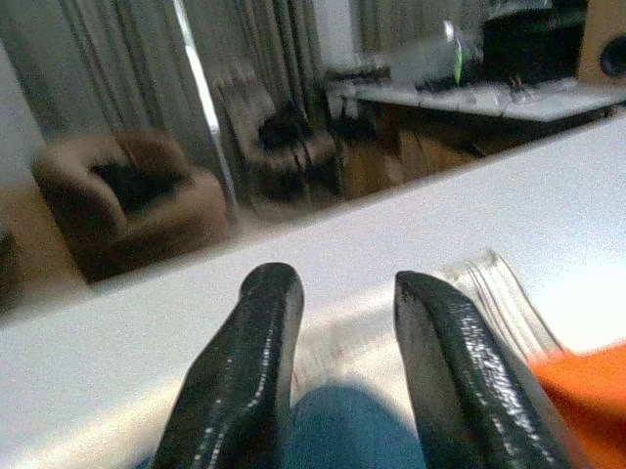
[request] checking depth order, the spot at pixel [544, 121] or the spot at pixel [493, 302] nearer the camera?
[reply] The nearer one is the spot at pixel [493, 302].
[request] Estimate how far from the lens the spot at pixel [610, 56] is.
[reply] It's roughly 105.5cm from the lens.
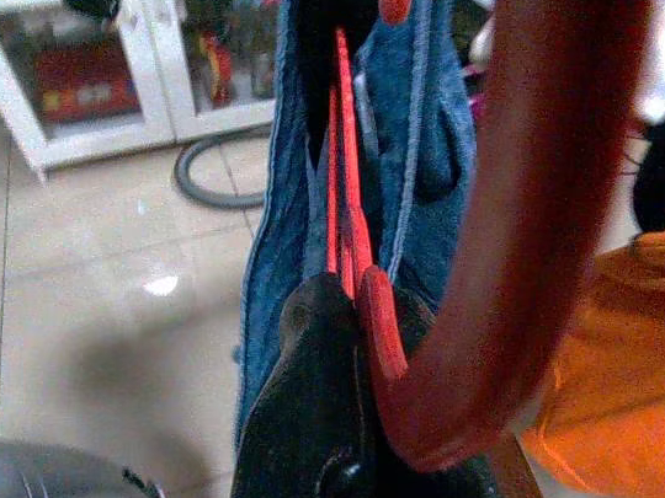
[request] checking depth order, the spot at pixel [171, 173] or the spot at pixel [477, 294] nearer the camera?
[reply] The nearer one is the spot at pixel [477, 294].
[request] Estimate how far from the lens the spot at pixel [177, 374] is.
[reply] It's roughly 86.6cm from the lens.
